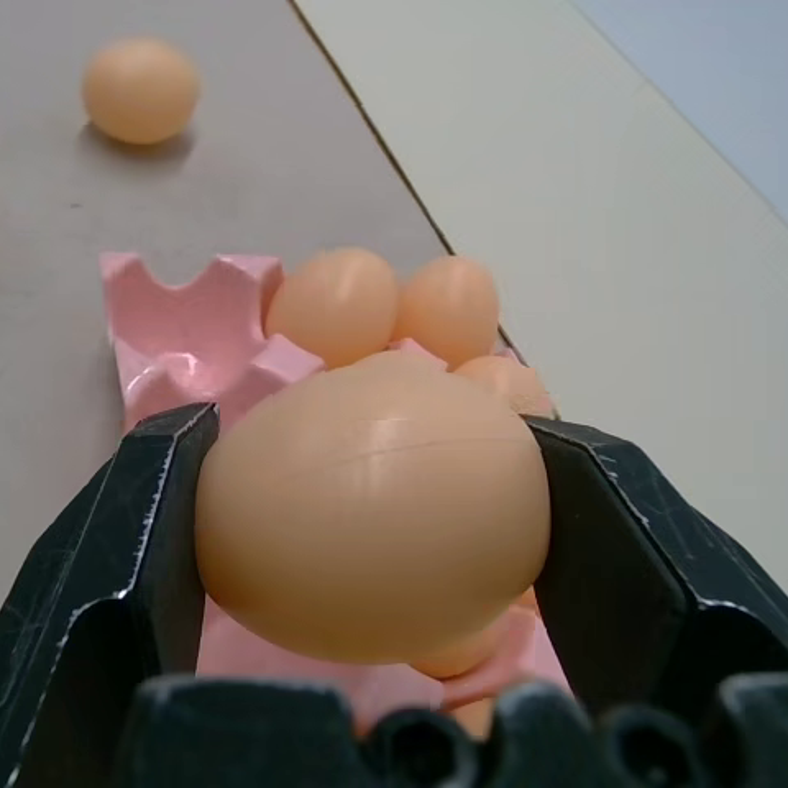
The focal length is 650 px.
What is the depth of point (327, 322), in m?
0.192
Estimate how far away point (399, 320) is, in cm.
21.4
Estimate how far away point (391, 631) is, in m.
0.077
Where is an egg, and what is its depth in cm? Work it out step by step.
Position in the image: (334, 307)
Endpoints: (288, 277), (391, 331)
Apparent size = sqrt((391 - 288)^2 + (331 - 277)^2) = 116 px
Real size ≈ 3.6 cm
Distance from the camera = focal length * real size / apparent size = 650 * 3.6 / 116 = 20.2 cm
